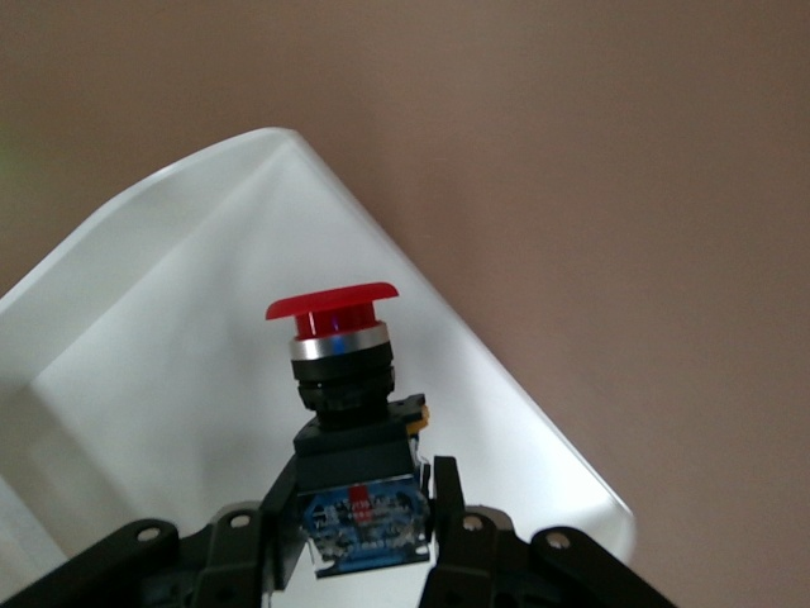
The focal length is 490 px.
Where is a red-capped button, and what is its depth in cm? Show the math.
Position in the image: (344, 309)
Endpoints: (329, 291), (337, 332)
Span in pixels = sqrt((337 - 329)^2 + (332 - 291)^2) = 42 px
True span ≈ 1.2 cm
Depth = focal length * true span / span in pixels = 490 * 1.2 / 42 = 14.0 cm
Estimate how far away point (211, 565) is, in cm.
9.8
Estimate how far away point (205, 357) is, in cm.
26.0
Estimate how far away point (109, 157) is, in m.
0.276
